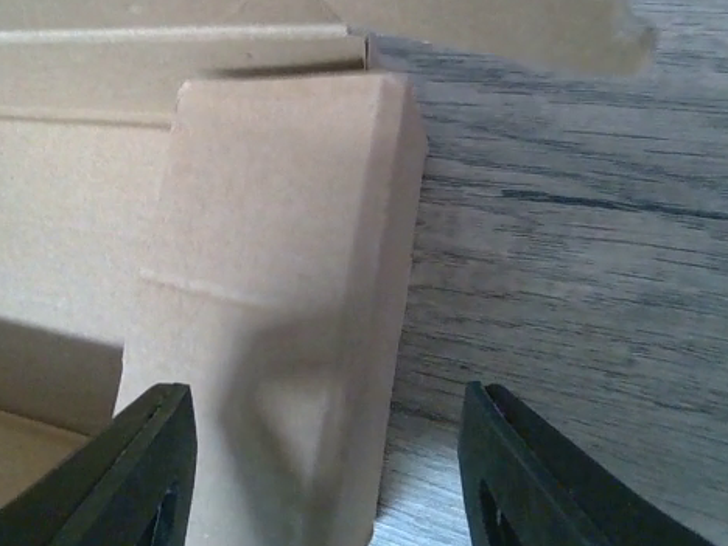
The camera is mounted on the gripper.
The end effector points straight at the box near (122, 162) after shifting 6 cm left and 1 cm up.
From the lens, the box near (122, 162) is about 18 cm away.
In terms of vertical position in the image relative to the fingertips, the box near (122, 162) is further up.
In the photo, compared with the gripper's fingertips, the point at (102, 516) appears lower.
